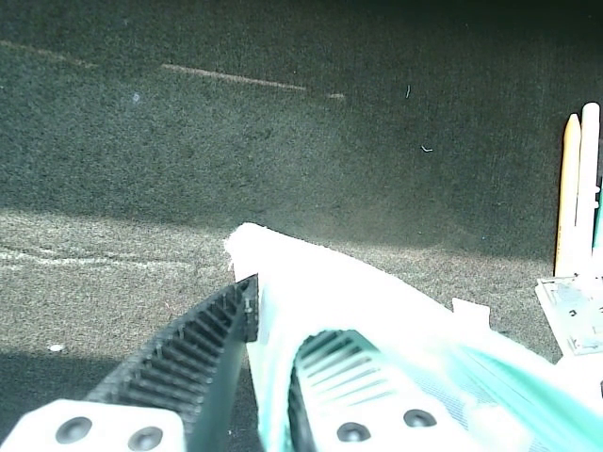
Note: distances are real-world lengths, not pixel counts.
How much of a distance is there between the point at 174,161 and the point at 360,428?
0.175 meters

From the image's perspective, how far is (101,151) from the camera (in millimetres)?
215

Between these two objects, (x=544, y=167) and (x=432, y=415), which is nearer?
(x=432, y=415)

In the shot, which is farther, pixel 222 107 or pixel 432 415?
pixel 222 107

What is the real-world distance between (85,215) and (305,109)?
126mm

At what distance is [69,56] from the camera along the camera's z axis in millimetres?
206

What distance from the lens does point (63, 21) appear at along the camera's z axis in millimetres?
203

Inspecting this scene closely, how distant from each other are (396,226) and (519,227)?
0.075 metres

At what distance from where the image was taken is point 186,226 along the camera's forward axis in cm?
22.7

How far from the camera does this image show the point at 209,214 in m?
0.228

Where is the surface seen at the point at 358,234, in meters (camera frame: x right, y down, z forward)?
(0.038, 0.008, 0.241)

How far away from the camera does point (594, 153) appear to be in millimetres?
250

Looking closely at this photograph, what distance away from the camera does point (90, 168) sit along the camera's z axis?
0.709ft

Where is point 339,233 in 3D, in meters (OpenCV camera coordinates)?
(0.027, 0.007, 0.239)

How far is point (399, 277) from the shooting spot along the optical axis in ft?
0.814

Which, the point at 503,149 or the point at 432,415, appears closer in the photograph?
the point at 432,415

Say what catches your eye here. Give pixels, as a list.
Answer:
- pouch (377, 300)

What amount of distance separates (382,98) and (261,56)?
6.7 cm
